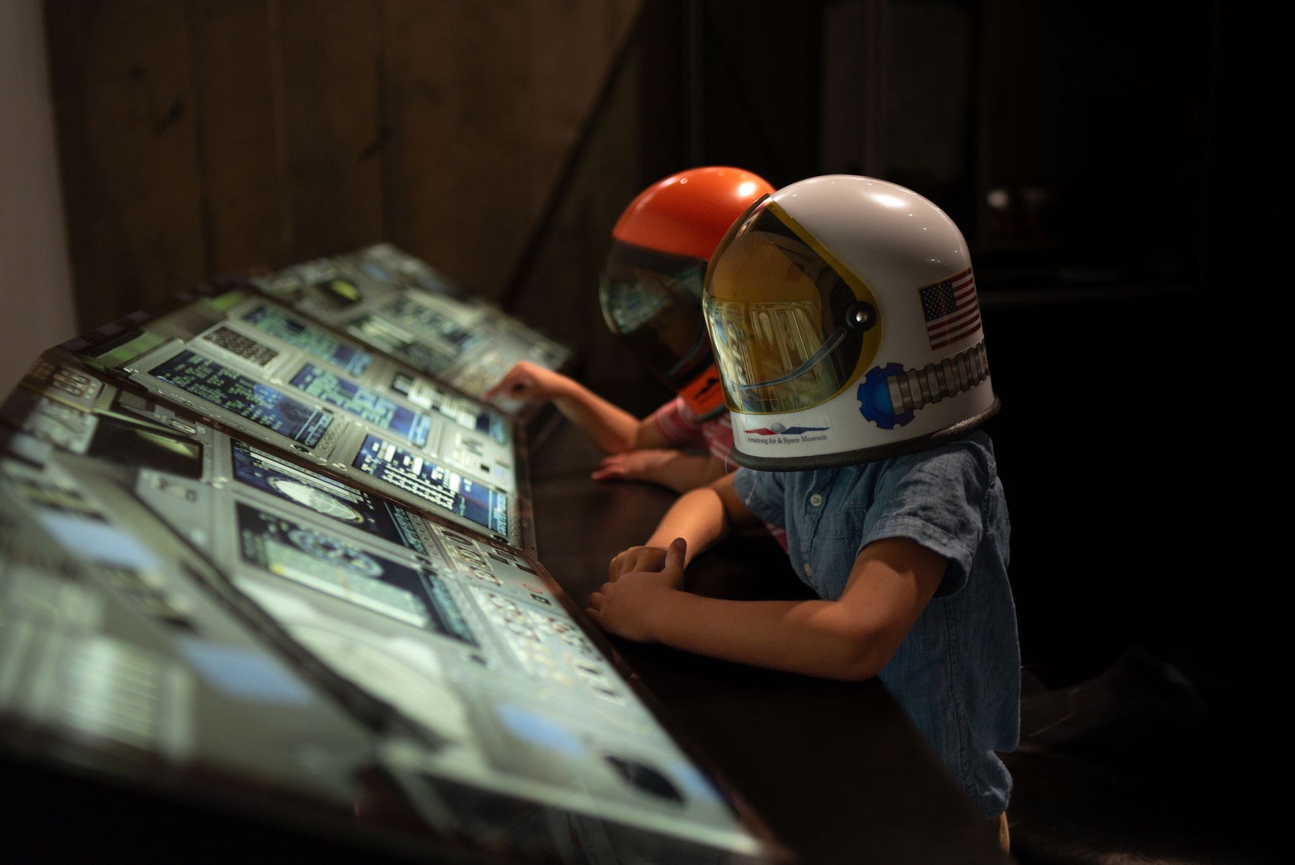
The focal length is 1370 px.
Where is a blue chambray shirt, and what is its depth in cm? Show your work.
Pixel: (961, 608)
Opposite edges: (858, 465), (1005, 807)
Apparent span = √((1005 − 858)² + (807 − 465)²) = 372 px
Real span ≈ 36.3 cm
Distance = focal length × real span / apparent span = 1370 × 36.3 / 372 = 133.7 cm
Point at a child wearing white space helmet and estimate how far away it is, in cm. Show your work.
Pixel: (852, 470)
Opposite edges: (811, 180), (1003, 843)
Apparent span = √((1003 − 811)² + (843 − 180)²) = 690 px
Real span ≈ 65.0 cm
Distance = focal length × real span / apparent span = 1370 × 65.0 / 690 = 129.1 cm
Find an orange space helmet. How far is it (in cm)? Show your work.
Pixel: (674, 274)
Opposite edges: (666, 384), (692, 169)
Apparent span = √((692 − 666)² + (384 − 169)²) = 217 px
Real span ≈ 28.0 cm
Distance = focal length × real span / apparent span = 1370 × 28.0 / 217 = 176.8 cm
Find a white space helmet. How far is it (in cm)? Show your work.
Pixel: (846, 325)
Opposite edges: (807, 180), (879, 457)
Apparent span = √((879 − 807)² + (457 − 180)²) = 286 px
Real span ≈ 26.9 cm
Distance = focal length × real span / apparent span = 1370 × 26.9 / 286 = 128.9 cm
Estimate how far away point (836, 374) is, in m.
1.28
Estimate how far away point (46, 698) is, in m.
0.85
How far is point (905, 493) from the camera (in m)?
1.25
